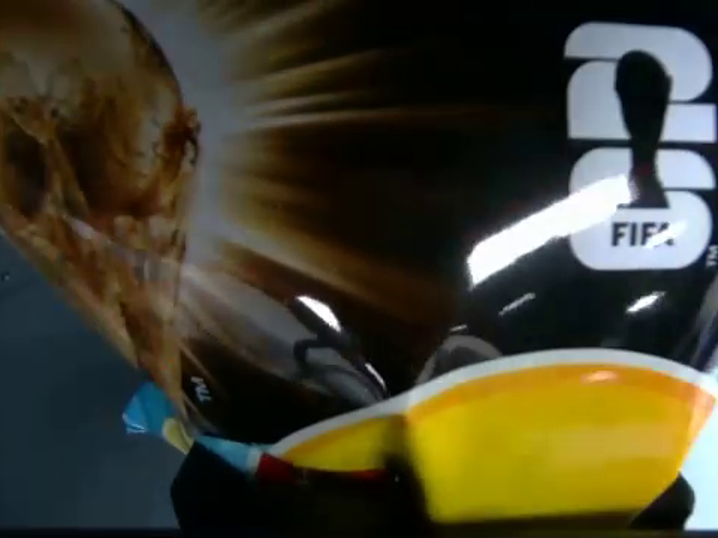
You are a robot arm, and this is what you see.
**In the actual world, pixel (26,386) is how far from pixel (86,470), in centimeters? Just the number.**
5.7

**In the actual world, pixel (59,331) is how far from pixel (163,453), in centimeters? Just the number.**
9.3

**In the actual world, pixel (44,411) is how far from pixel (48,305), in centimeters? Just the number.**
6.2

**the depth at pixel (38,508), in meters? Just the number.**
0.234

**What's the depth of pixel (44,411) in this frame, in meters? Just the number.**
0.254

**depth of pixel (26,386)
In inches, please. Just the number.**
10.2

